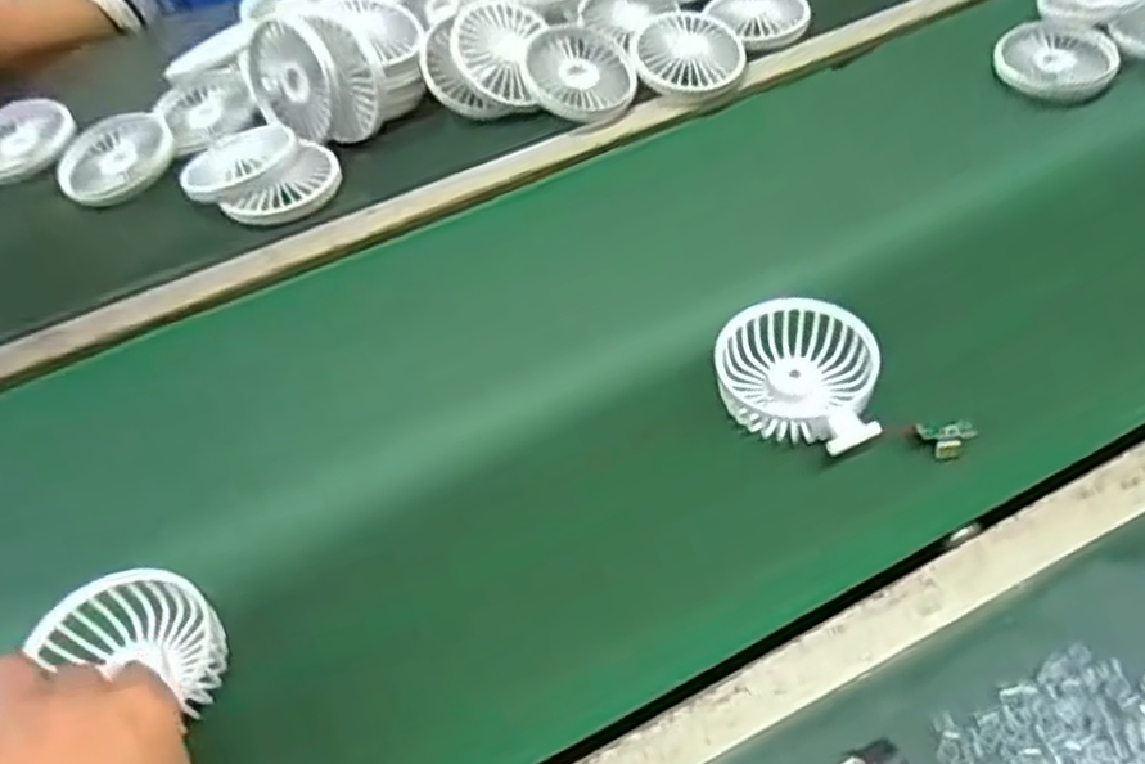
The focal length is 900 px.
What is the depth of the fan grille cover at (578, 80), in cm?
68.2
